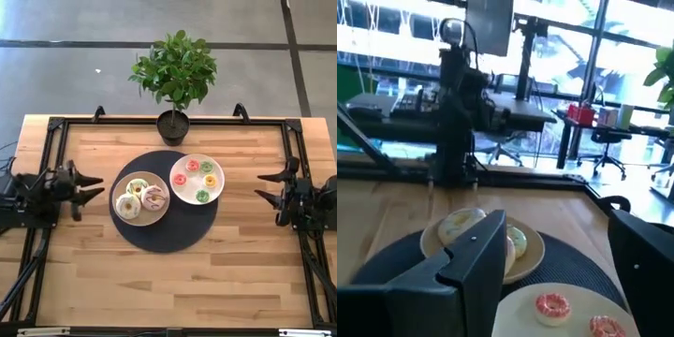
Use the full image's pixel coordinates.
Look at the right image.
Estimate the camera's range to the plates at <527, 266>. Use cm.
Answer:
It's about 46.9cm away.
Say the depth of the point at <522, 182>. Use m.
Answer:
Its depth is about 0.827m.
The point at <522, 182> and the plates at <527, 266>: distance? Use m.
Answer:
approx 0.376m
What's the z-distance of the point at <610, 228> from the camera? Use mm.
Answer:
Somewhere near 102mm.
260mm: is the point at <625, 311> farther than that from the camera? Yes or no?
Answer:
yes
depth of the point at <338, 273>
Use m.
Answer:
0.438m or so.
